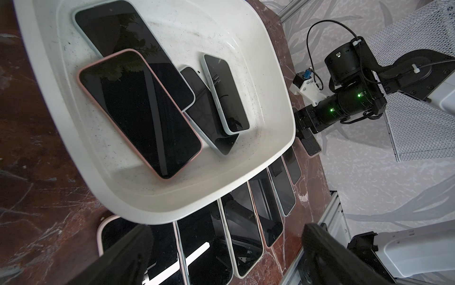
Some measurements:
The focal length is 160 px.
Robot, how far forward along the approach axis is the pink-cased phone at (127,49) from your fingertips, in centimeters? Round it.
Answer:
Roughly 15 centimeters.
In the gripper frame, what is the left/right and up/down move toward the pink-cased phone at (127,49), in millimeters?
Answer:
The gripper should go 119 millimeters left and 94 millimeters up.
